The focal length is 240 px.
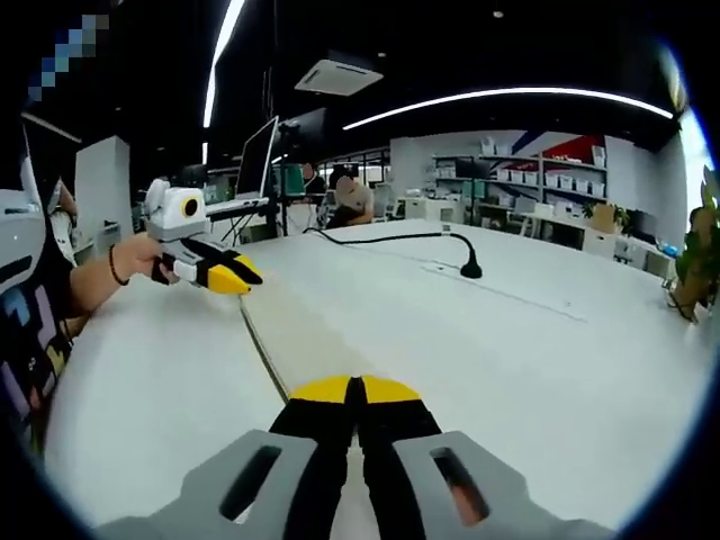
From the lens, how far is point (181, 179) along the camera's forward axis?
110.70 inches

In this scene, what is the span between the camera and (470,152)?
4.246 m

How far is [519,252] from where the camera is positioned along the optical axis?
0.496 meters

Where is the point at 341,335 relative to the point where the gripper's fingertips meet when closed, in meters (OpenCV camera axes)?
(-0.025, 0.007, 0.089)

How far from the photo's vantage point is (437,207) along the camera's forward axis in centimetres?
325.9

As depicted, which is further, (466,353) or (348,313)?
(348,313)

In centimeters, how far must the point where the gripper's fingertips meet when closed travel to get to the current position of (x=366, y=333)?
9.3

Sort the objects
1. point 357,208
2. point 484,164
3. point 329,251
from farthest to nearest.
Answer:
point 484,164 > point 357,208 > point 329,251

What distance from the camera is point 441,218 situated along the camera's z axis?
340.6 cm

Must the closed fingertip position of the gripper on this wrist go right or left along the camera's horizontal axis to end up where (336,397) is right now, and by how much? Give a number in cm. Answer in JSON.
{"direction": "left", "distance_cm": 1.9}

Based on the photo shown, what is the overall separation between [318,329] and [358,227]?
61.3 cm

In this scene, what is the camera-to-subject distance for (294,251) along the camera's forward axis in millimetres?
524

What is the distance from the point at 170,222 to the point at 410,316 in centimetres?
30.4

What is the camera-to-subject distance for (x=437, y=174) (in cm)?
489.1

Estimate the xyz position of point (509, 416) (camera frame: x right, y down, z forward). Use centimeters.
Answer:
(10.1, 9.7, 11.0)

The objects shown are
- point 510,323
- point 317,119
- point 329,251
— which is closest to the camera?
point 510,323

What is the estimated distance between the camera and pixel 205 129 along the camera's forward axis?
3.559m

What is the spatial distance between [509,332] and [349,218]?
2184 mm

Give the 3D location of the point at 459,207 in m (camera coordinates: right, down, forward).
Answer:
(1.788, -1.077, 3.756)

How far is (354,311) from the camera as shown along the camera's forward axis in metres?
0.262

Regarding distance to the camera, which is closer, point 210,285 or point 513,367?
point 513,367

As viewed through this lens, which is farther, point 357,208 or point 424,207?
point 424,207

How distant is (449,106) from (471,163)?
6.196 ft

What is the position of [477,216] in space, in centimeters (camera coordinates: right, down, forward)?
(238.1, -104.3, 416.7)

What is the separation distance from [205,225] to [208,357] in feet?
0.644

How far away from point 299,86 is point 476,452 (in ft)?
11.930

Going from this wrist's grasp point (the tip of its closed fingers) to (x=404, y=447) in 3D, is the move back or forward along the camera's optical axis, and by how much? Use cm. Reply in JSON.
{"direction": "back", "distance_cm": 7.3}
